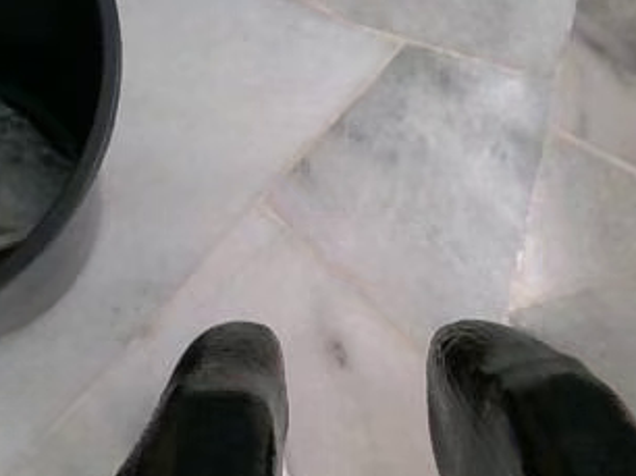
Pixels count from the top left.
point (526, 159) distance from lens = 74.4 centimetres.
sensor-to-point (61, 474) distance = 62.1 centimetres.
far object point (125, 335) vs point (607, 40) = Point (607, 40).
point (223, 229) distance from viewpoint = 67.9 centimetres.
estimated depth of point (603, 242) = 75.0 centimetres.
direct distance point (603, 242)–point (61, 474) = 49.0 centimetres.
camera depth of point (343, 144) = 71.1 centimetres.
